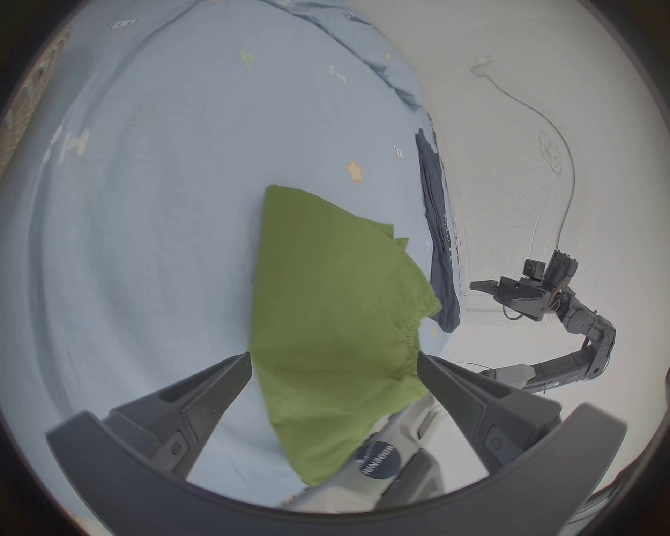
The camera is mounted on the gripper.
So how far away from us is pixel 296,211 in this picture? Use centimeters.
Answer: Around 14.1 cm
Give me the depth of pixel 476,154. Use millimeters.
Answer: Around 644 mm
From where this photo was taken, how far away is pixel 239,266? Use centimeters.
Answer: Around 13.9 cm
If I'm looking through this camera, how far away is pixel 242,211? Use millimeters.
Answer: Around 143 mm
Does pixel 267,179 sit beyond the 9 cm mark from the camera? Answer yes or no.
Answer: Yes
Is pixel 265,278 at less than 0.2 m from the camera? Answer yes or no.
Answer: Yes
